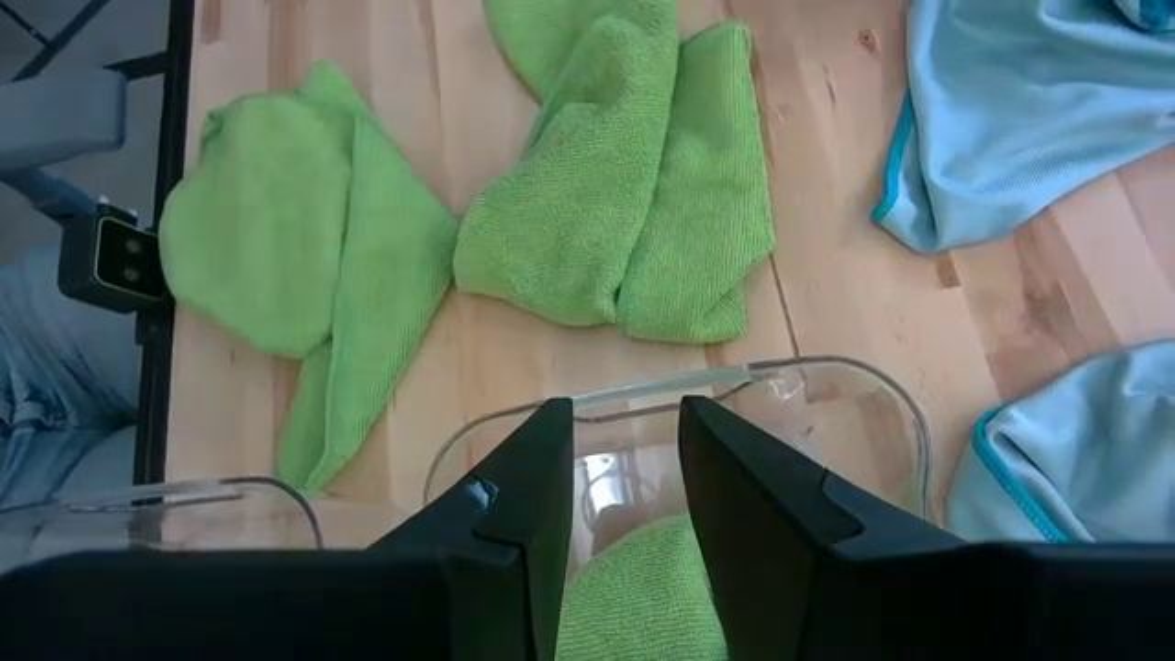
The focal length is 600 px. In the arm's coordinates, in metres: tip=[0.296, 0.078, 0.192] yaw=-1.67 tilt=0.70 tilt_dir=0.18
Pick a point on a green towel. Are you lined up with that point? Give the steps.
Green towel: pixel (634, 606)
Where the gripper would land, going straight down: (697, 487)
Error right in the picture ≈ -0.022 m
Error up in the picture ≈ -0.047 m
Picture right, in the arm's axes = (cos(yaw), sin(yaw)) = (cos(-1.67), sin(-1.67)) = (-0.099, -0.995)
Picture up, in the arm's axes = (-sin(yaw), cos(yaw)) = (0.995, -0.099)
Move = error right × picture right + error up × picture up = -0.022 × (-0.099, -0.995) + (-0.047) × (0.995, -0.099) = (-0.045, 0.027) m
Target = tip + move = (0.296, 0.078) + (-0.045, 0.027) = (0.251, 0.105) m
Length of the move = √((-0.045)² + 0.027²) = 0.052 m
Lined up (within 0.02 m)? 0.052 ≥ 0.02, so no
